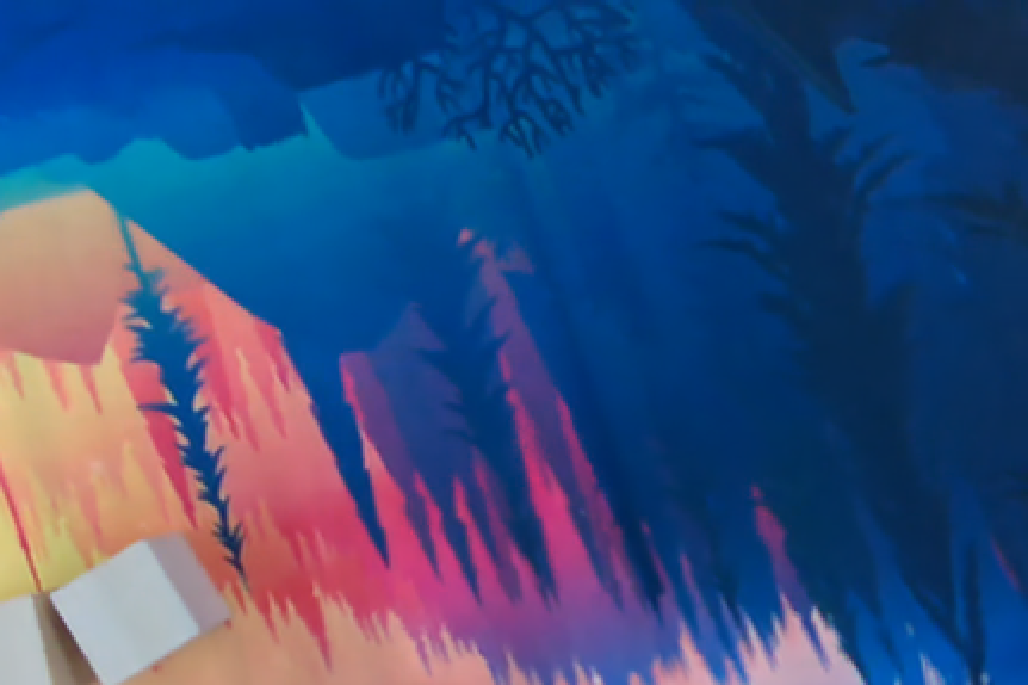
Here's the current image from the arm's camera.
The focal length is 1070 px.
Operator: I'm about to grab the block @ (141,605). How wide is it? In centimetres, please.
Robot: approx. 3.9 centimeters
Operator: How far does the camera sit from the block @ (141,605)? In centimetres, please.
Robot: approx. 29.2 centimeters
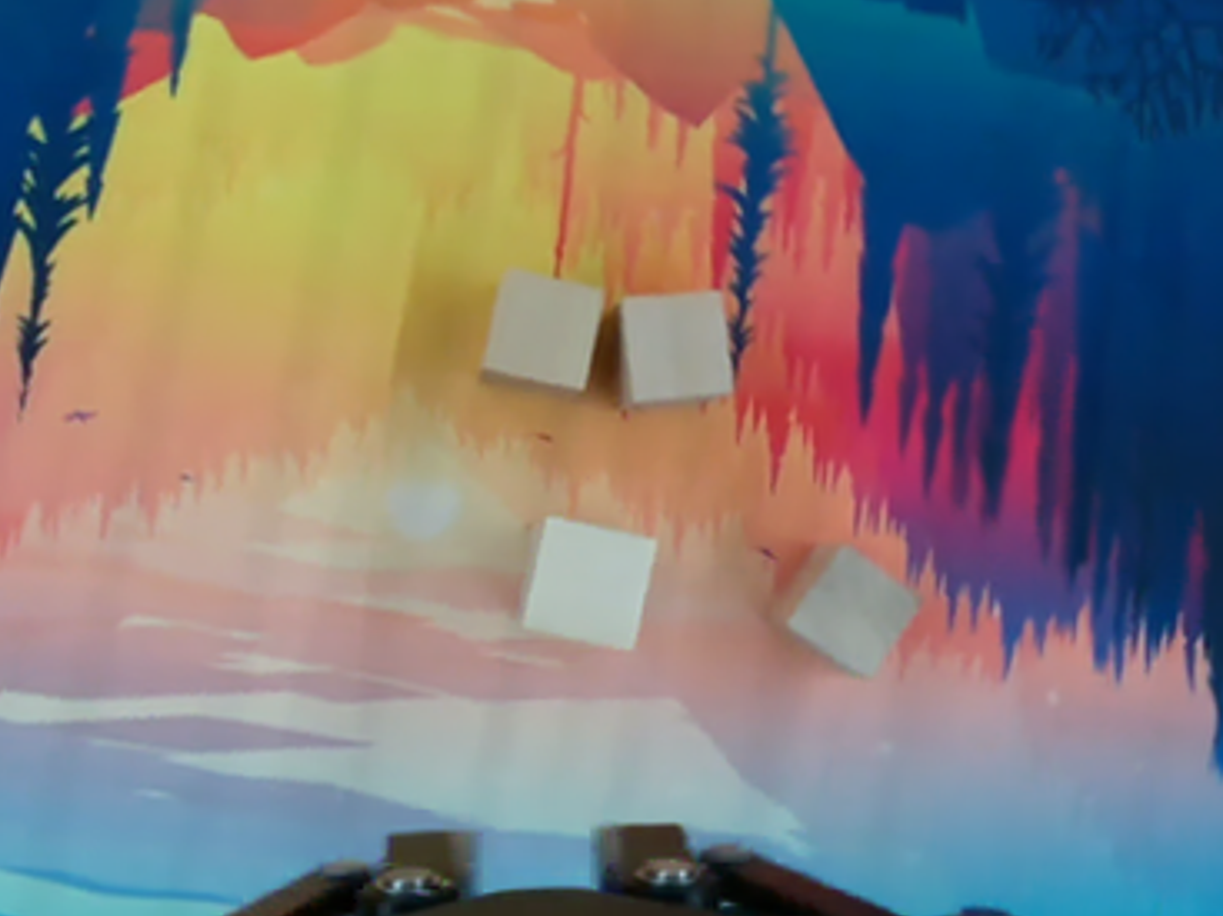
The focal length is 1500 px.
Operator: How far does the camera sit from the block @ (584,594)? In centimetres, please.
Robot: approx. 39.2 centimeters
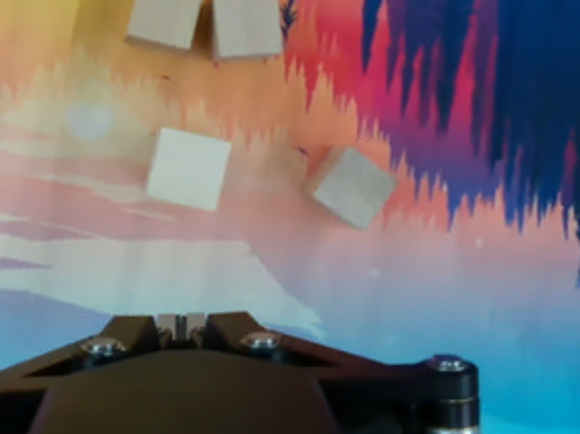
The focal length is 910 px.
Operator: How far does the camera sit from the block @ (191,157)? In centimetres, please.
Robot: approx. 38.4 centimeters
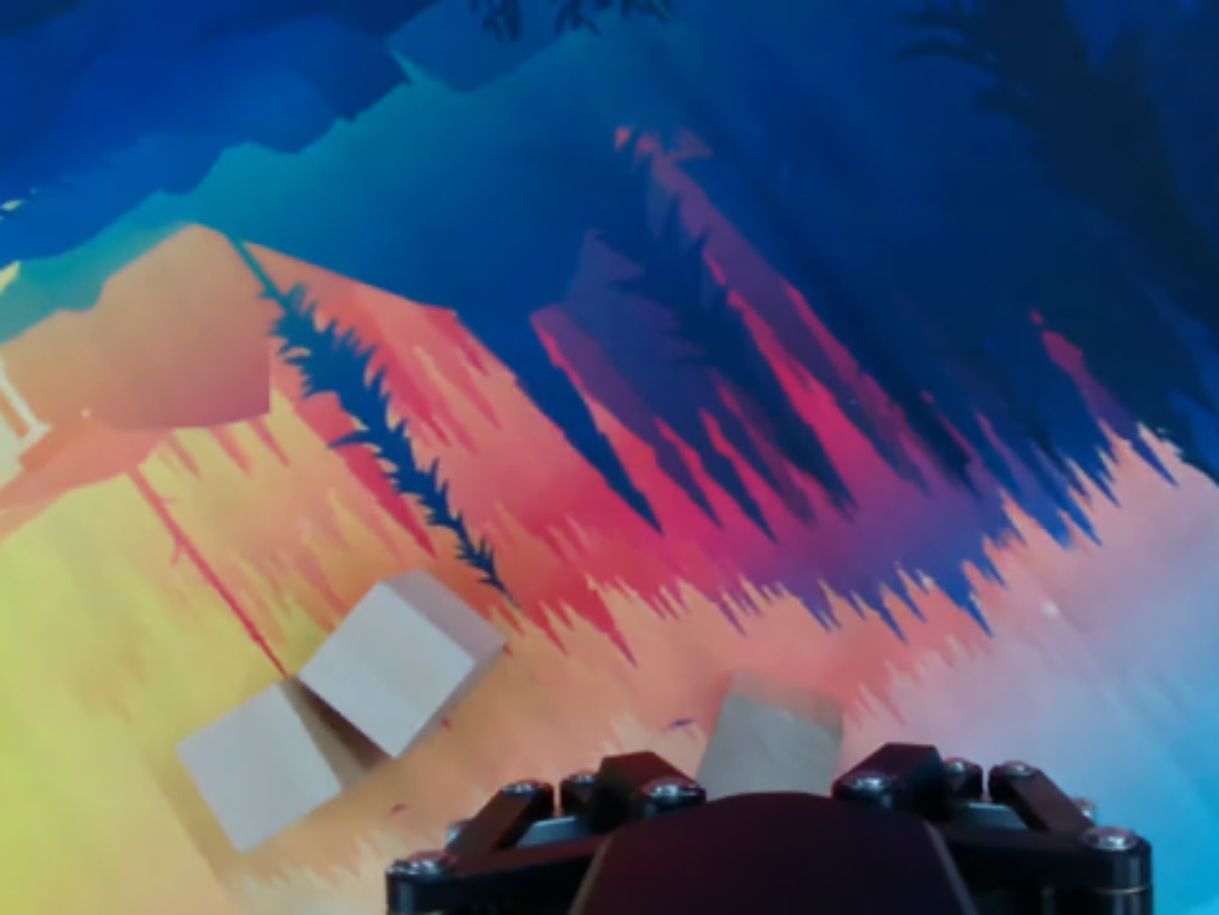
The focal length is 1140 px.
Operator: How far does the camera sit from the block @ (407,651)? In centimetres, please.
Robot: approx. 26.9 centimeters
